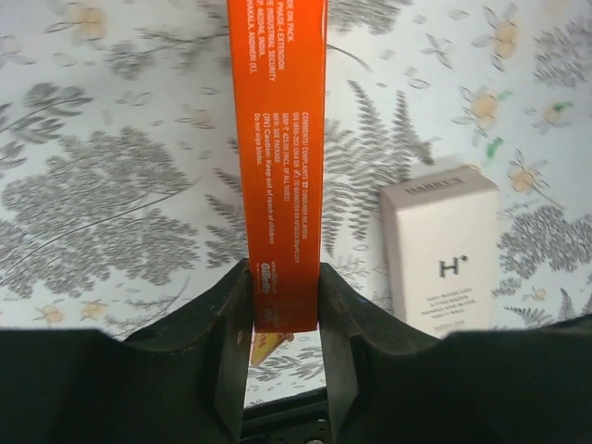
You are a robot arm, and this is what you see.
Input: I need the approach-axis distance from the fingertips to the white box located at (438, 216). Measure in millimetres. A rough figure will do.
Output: 47 millimetres
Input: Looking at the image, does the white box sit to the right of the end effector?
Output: yes
